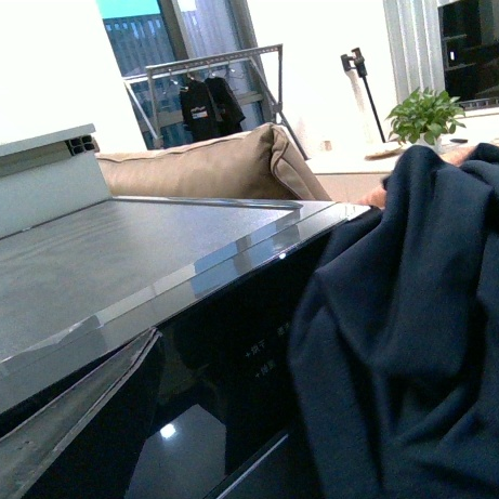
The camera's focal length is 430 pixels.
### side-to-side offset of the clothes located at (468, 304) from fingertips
2.4 in right

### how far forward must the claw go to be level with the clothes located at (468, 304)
2.6 in

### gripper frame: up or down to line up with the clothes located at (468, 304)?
down

